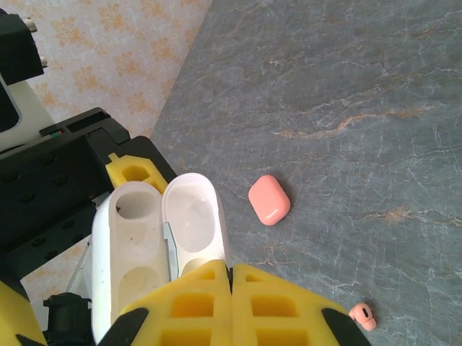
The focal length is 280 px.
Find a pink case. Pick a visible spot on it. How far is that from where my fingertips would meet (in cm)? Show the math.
Where the fingertips would meet: at (235, 276), depth ≈ 9.3 cm
Pink case: at (270, 202), depth ≈ 33.5 cm
Forward = object depth - fingertip depth = 33.5 - 9.3 = 24.2 cm
Right of the fingertips ≈ 4.3 cm
Down from the fingertips ≈ 0.2 cm
Total distance = √(forward² + right² + down²) = √(24.2² + 4.3² + 0.2²) = 24.6 cm
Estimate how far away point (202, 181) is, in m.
0.106
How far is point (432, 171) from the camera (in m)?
0.243
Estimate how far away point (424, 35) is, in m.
0.280
